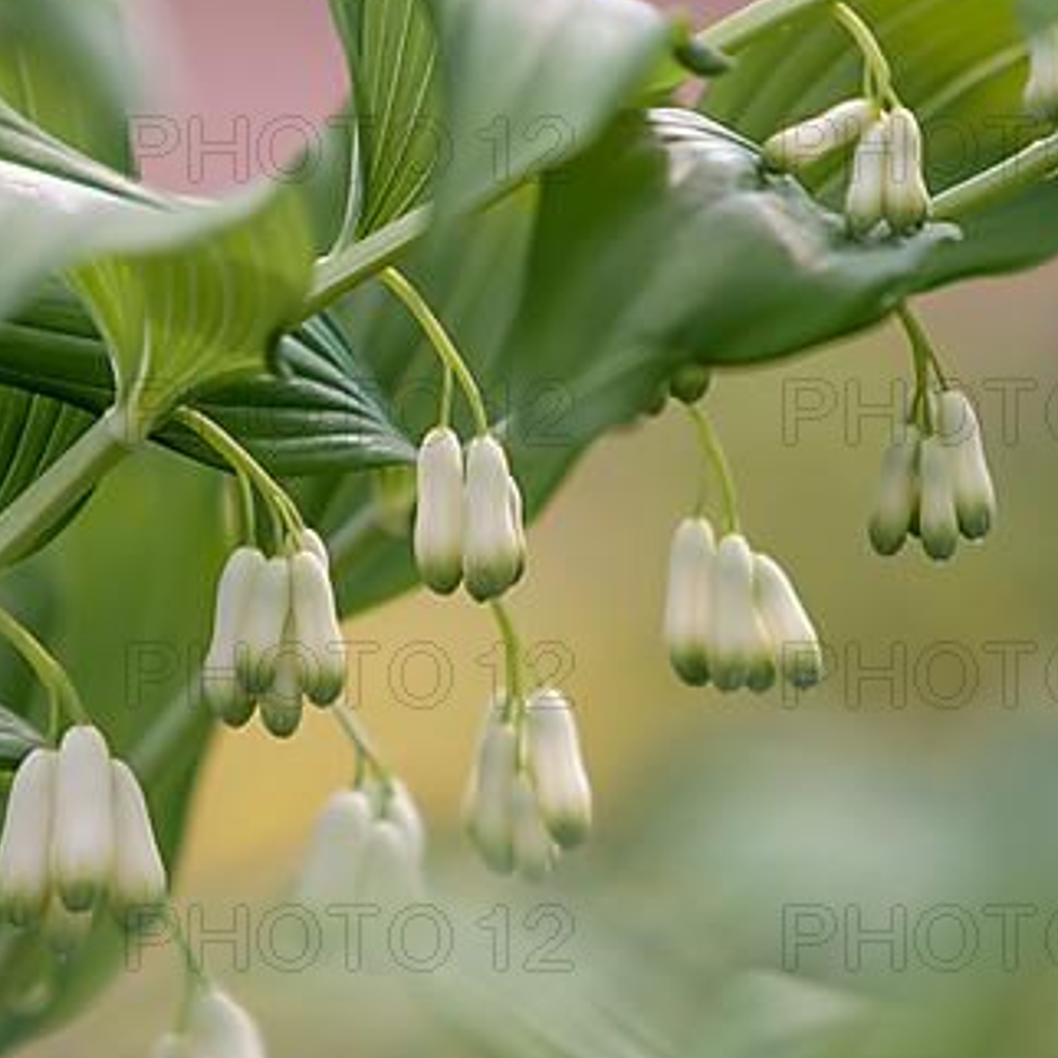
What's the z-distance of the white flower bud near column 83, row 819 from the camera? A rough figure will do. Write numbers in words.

forty centimetres

